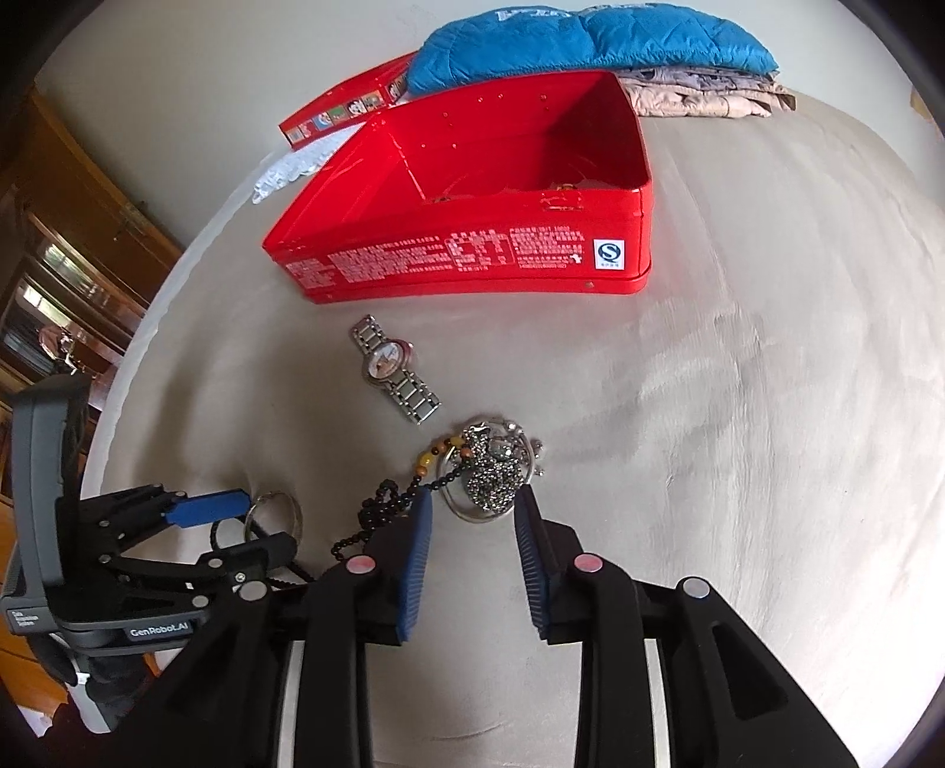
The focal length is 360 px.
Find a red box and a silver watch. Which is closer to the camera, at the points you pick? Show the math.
Red box: at (513, 182), depth ≈ 25.8 cm
Silver watch: at (385, 369), depth ≈ 20.2 cm
Comparison: 20.2 < 25.8
Closer to the camera: silver watch
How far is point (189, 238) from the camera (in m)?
1.060
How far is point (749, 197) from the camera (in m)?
0.183
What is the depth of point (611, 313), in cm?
17.9
